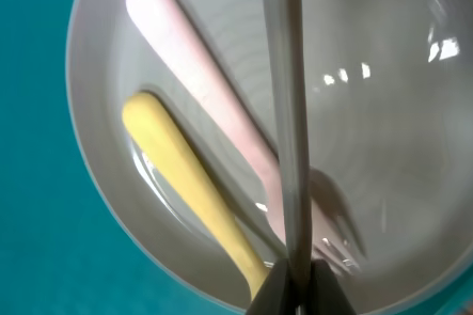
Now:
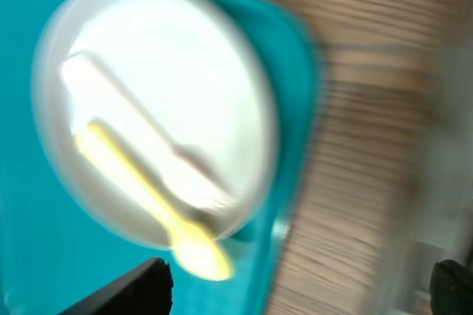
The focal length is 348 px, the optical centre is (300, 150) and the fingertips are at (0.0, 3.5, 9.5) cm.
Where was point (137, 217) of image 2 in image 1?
[185, 240]
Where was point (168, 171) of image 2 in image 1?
[258, 197]
